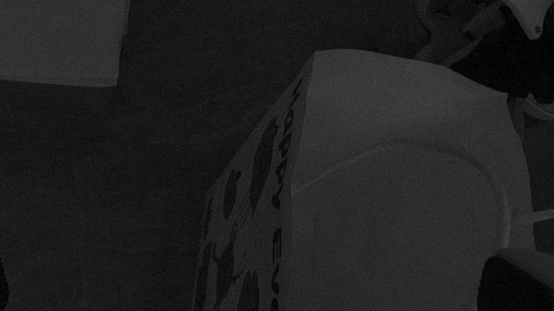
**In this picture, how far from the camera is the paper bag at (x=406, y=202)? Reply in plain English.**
0.324 meters from the camera.

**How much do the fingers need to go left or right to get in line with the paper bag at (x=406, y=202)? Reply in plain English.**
About 0.109 meters to the right, I think.

